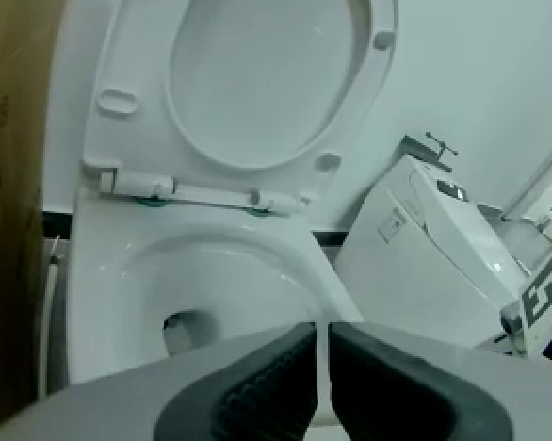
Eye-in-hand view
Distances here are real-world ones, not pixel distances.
The direct distance between the point at (51, 191) and the point at (417, 385) works out to 74.0 centimetres.
The direct distance between the point at (55, 193) and the point at (164, 115) works out to 46.9 centimetres.
The direct distance between the point at (330, 174) and the point at (471, 36) works out to 74.5 centimetres.
